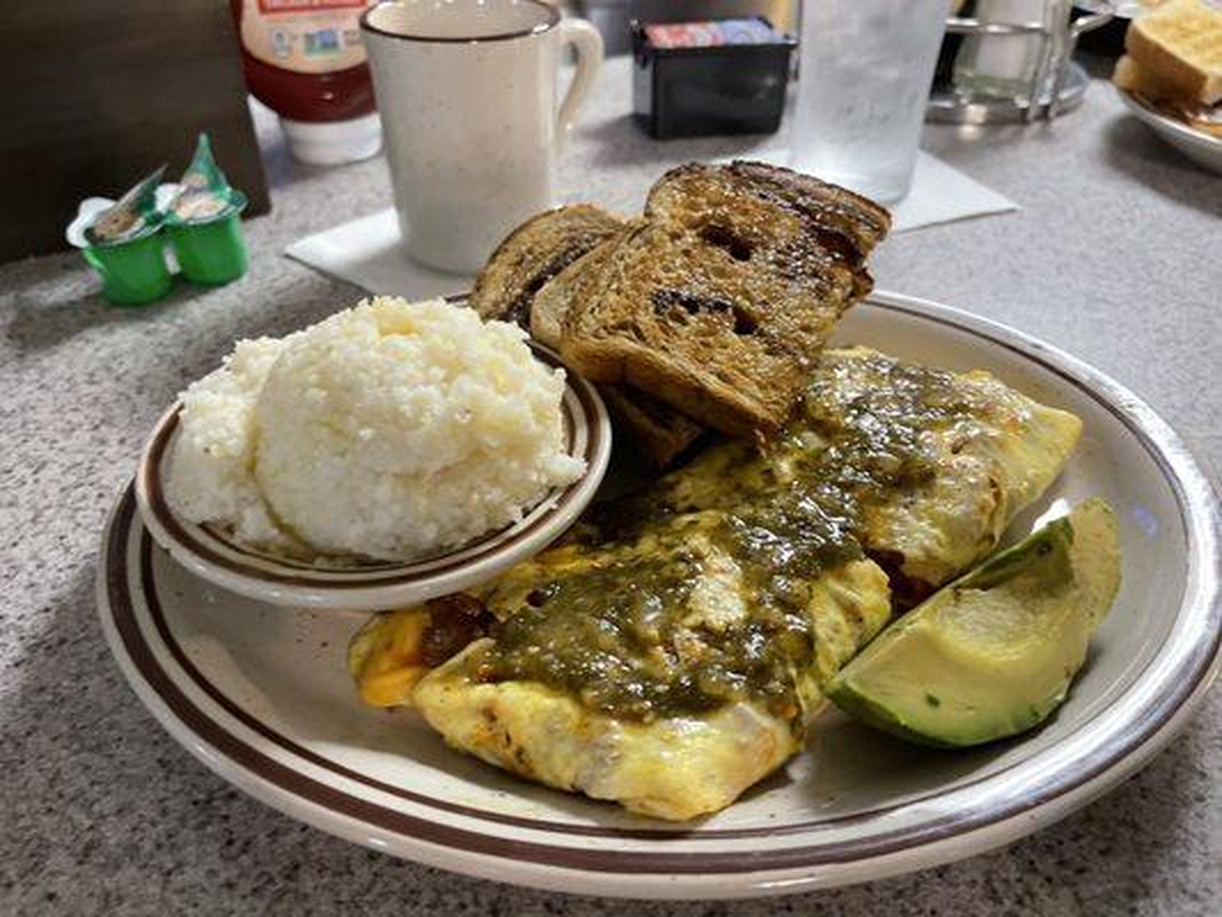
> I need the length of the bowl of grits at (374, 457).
12.2 cm
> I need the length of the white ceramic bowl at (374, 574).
10.7 cm
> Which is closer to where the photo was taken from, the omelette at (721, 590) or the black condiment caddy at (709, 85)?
the omelette
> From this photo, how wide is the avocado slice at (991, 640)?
4.0 cm
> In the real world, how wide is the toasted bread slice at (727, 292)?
10.2 cm
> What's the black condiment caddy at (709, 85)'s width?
7.5 cm
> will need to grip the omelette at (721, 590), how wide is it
7.8 cm
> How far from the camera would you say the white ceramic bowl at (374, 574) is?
39.3 cm
